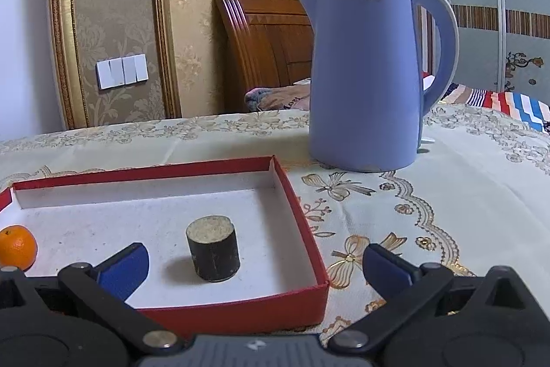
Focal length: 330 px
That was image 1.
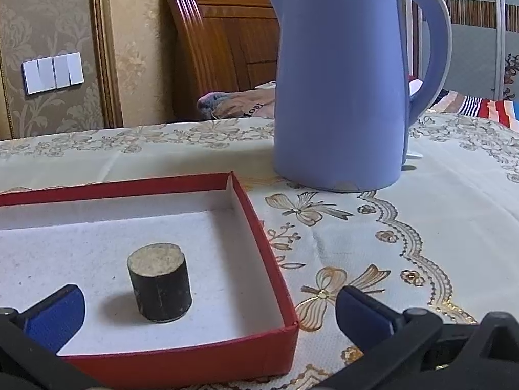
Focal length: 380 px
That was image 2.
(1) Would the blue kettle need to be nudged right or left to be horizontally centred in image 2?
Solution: left
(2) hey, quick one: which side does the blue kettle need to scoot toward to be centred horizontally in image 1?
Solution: left
